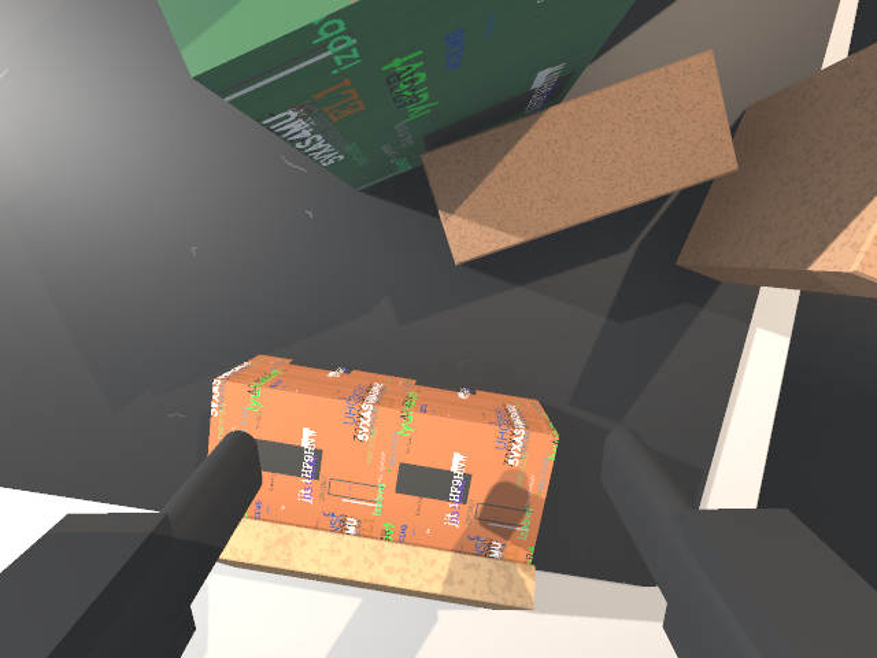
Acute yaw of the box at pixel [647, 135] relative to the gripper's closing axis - 18°
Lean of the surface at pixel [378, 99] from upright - 0°
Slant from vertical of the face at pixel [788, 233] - 0°
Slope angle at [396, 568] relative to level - 43°
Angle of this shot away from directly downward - 10°
